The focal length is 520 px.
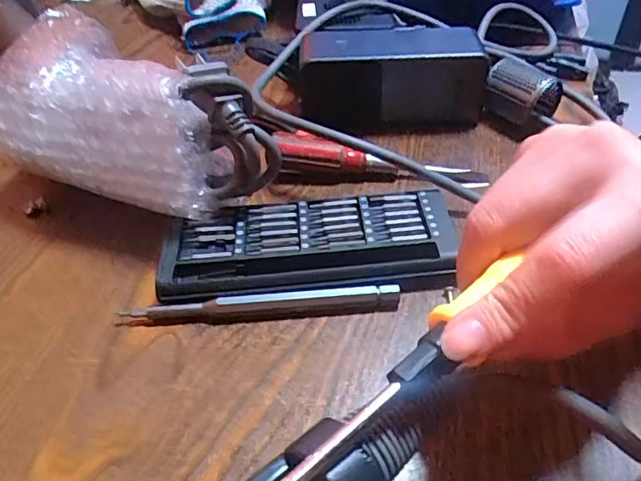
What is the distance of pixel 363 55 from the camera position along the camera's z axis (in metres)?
0.350

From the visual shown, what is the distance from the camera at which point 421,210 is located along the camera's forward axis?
294 millimetres

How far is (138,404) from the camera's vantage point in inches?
9.08

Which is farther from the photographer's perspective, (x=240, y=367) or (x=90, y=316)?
(x=90, y=316)

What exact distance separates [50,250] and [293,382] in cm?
16.4

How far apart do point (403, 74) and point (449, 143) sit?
2.30 inches

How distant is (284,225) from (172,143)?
0.237 ft

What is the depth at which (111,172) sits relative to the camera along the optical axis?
285 millimetres

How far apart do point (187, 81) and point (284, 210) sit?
8.5 cm

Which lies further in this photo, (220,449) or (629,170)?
(220,449)

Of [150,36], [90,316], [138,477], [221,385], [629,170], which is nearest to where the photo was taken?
[629,170]

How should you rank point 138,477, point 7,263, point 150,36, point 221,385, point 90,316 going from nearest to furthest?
point 138,477 < point 221,385 < point 90,316 < point 7,263 < point 150,36

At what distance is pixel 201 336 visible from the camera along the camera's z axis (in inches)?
10.14

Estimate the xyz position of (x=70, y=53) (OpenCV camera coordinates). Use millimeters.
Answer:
(-138, -104, 298)

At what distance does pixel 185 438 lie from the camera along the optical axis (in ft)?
0.719

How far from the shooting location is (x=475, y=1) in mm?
436

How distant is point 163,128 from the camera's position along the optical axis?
259 mm

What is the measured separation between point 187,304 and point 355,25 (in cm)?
25.4

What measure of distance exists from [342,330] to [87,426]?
11.7 cm

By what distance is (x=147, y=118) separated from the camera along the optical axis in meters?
0.260

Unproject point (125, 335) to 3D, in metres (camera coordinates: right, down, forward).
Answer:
(-0.094, 0.046, 0.259)

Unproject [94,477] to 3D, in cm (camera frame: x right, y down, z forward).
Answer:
(-8.8, 9.2, 20.9)

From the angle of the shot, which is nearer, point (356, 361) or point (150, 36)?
point (356, 361)
